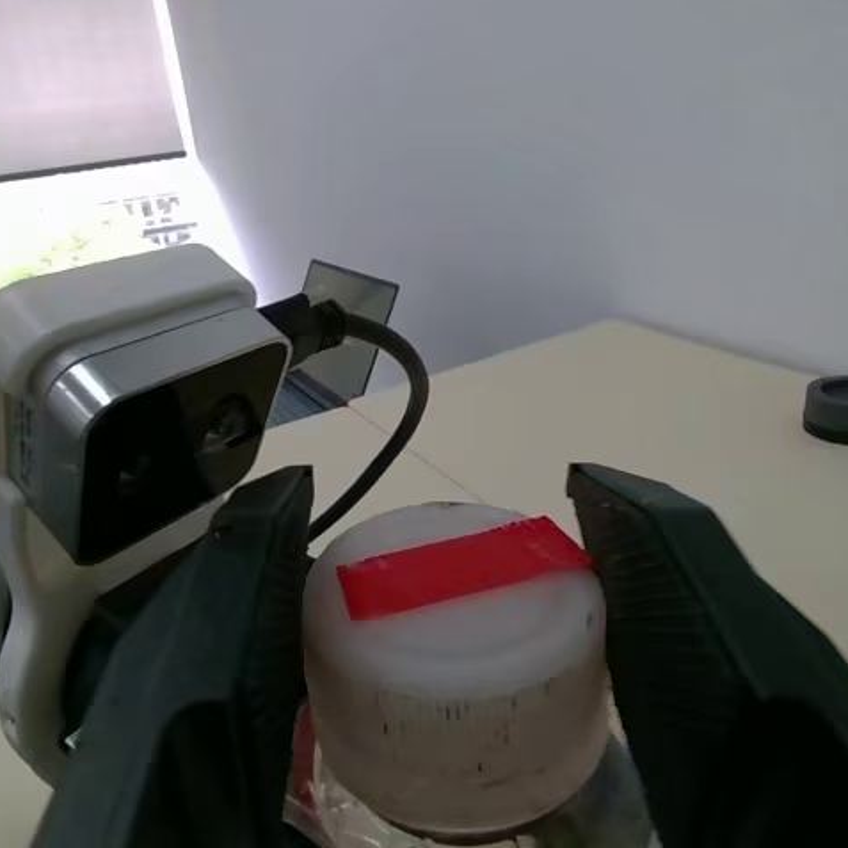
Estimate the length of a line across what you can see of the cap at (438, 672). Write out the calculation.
Actual size ≈ 3.5 cm
Edges: (308, 677), (604, 667)
Size in the image = sqrt((604 - 308)^2 + (677 - 667)^2) = 296 px
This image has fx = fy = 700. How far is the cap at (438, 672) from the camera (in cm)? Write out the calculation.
Depth = focal length * actual size / size in the image = 700 * 3.5 / 296 = 8.3 cm
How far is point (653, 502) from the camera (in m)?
0.08
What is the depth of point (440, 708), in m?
0.07
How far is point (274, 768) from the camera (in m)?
0.07
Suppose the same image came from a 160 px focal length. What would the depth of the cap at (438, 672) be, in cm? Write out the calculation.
Depth = focal length * actual size / size in the image = 160 * 3.5 / 296 = 1.9 cm
